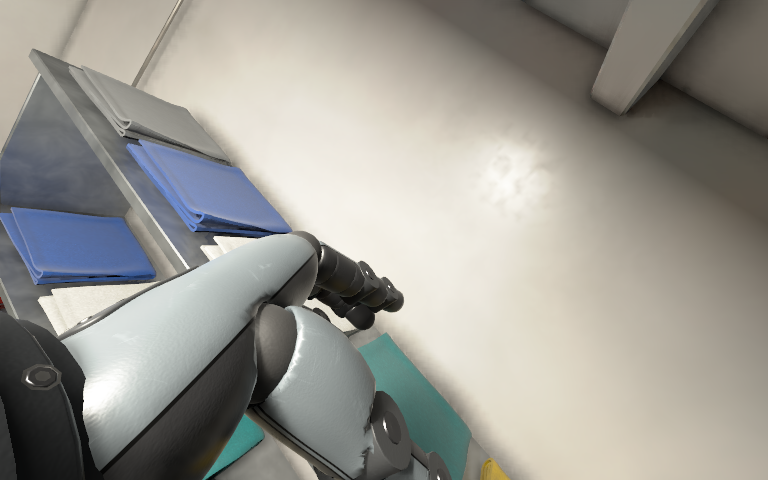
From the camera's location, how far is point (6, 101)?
3.627 ft

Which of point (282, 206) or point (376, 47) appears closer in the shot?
point (376, 47)

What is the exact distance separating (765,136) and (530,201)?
0.967 ft

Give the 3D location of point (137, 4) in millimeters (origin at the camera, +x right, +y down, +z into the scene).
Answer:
(-718, -686, 975)

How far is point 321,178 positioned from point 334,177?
0.104 ft

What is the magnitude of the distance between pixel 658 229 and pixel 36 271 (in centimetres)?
107.7

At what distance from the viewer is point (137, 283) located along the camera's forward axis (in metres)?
0.797

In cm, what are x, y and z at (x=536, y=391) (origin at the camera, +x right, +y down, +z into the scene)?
(24.4, 24.2, 53.6)

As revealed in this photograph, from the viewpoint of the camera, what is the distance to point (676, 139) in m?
0.482

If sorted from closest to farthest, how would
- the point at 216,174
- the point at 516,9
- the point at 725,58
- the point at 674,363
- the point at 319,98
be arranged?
the point at 725,58
the point at 674,363
the point at 516,9
the point at 216,174
the point at 319,98

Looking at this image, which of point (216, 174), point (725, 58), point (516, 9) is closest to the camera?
point (725, 58)

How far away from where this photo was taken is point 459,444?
0.479 metres

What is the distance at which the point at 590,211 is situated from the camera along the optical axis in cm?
51.8

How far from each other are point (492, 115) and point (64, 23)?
4.573ft

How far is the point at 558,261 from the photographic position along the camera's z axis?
1.745 ft

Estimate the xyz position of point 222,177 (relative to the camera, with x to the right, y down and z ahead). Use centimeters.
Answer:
(-31.7, -12.3, 65.8)

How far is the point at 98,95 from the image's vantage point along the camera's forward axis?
58.6 cm

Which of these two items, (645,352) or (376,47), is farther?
(376,47)

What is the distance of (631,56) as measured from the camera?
0.388 meters

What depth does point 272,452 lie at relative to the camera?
0.693 meters

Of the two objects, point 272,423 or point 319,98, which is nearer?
point 272,423

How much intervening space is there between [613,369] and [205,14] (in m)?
1.174

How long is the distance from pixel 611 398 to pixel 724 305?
197 mm
